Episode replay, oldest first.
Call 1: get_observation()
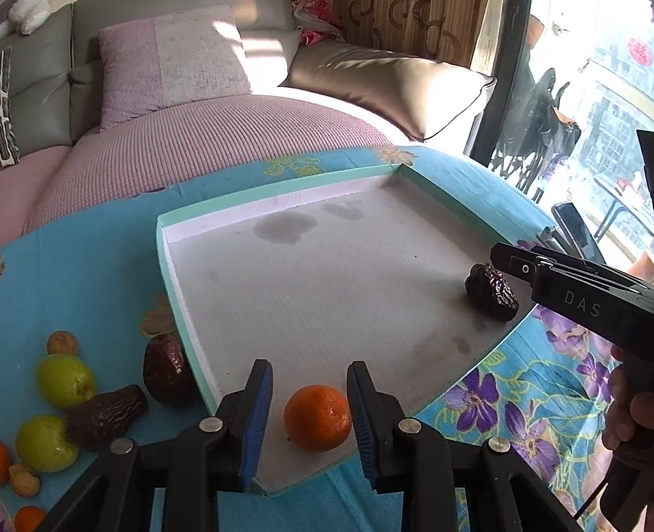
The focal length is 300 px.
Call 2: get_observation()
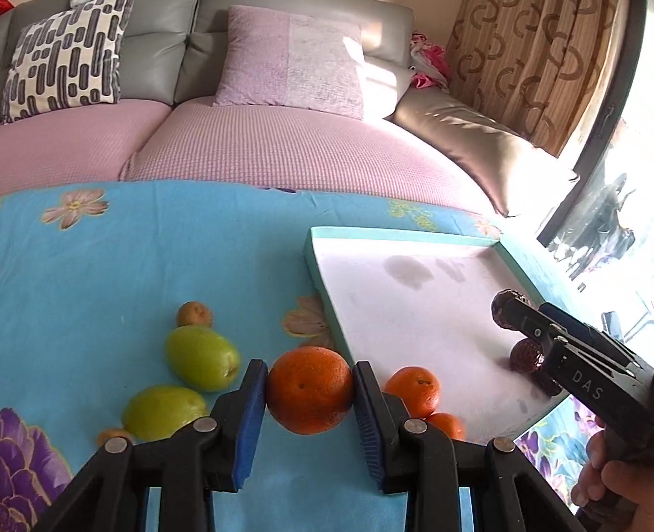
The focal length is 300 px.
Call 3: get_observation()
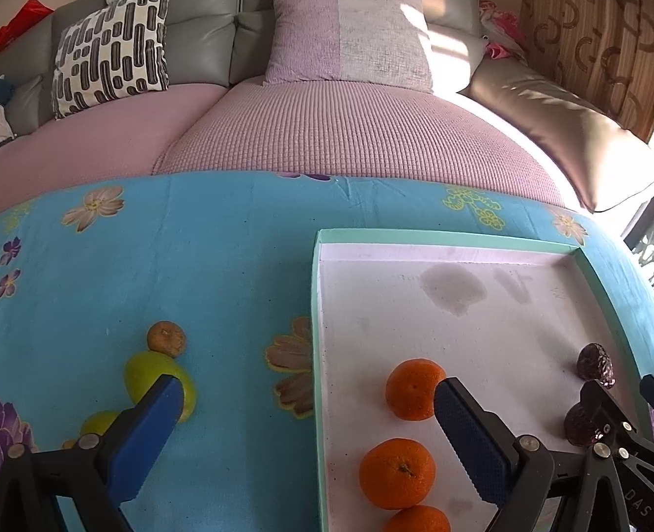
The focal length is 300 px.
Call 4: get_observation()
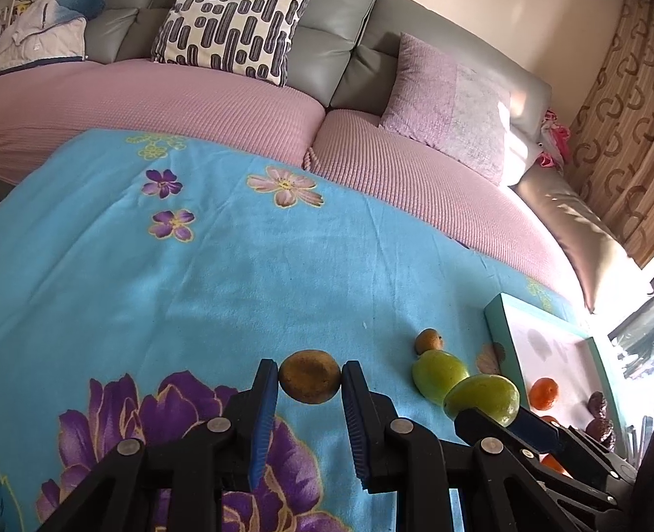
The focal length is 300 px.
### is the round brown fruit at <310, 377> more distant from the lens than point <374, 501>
no

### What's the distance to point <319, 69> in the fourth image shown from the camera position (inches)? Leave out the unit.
30

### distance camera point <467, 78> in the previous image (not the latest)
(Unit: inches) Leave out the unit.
28

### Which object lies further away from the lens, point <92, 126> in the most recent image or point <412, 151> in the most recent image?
point <412, 151> in the most recent image

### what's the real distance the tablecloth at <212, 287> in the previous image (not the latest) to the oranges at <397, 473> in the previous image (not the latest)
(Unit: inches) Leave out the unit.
7

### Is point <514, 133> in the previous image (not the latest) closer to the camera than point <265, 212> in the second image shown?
no

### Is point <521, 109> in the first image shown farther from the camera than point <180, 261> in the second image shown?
yes

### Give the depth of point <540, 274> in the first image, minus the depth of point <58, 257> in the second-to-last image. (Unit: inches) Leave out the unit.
-4

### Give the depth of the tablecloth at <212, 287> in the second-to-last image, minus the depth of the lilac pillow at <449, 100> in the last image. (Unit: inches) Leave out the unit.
-18

